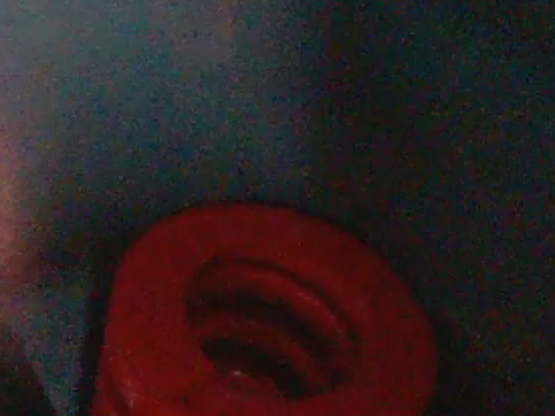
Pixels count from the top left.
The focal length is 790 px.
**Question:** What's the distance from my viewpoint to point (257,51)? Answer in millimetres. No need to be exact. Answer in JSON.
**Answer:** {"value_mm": 70}

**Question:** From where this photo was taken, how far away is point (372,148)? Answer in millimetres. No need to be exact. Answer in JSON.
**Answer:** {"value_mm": 71}

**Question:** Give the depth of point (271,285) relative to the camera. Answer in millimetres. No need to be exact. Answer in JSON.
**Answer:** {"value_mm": 76}

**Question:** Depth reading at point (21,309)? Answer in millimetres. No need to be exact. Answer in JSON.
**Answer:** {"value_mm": 79}

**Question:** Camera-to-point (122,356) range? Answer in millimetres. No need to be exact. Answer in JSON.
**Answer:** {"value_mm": 68}

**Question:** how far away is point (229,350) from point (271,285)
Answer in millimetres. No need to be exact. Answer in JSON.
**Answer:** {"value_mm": 11}

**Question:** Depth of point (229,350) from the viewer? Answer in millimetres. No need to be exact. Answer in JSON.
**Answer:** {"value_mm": 83}

